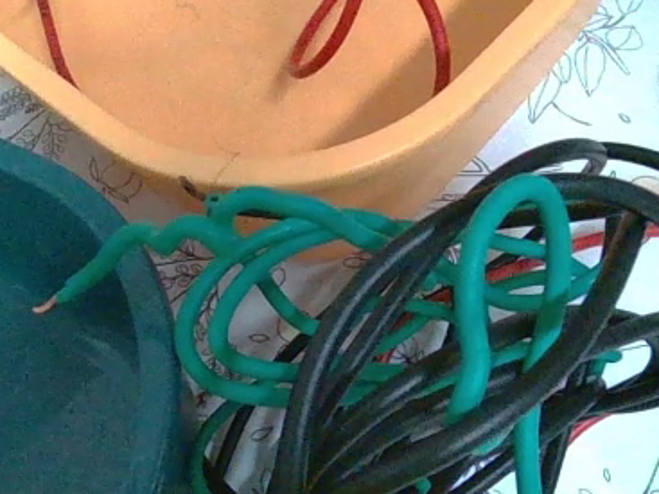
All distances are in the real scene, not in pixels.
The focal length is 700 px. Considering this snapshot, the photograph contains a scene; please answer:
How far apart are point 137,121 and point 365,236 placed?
0.391ft

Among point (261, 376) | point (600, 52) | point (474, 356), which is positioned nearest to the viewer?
point (474, 356)

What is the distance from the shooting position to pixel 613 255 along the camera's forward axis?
9.0cm

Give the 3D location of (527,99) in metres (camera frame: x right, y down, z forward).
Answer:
(0.053, -0.040, 0.196)

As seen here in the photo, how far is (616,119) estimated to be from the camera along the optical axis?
19.2cm

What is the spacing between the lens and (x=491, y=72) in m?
0.122

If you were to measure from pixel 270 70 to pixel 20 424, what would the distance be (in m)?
0.118

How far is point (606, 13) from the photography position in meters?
0.207

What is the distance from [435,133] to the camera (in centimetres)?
12.0

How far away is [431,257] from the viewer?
8.8 centimetres

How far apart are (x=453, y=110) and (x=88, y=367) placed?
10.9cm

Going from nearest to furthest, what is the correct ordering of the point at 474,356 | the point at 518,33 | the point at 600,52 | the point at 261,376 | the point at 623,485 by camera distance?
1. the point at 474,356
2. the point at 261,376
3. the point at 518,33
4. the point at 623,485
5. the point at 600,52

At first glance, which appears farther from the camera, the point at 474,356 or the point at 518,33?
the point at 518,33

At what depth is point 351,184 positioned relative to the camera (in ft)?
0.398

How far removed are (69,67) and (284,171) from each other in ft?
0.412

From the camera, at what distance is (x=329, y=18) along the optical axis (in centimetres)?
21.0

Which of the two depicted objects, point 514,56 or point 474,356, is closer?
point 474,356

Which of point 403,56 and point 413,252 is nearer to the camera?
point 413,252

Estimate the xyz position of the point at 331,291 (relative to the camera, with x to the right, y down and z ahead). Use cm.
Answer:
(0.0, 1.1, 17.7)

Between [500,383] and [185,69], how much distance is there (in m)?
0.151

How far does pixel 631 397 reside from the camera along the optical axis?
11.9 cm

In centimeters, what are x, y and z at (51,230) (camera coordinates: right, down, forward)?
(-5.6, -0.3, 13.7)

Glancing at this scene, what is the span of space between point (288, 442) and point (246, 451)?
0.089 m
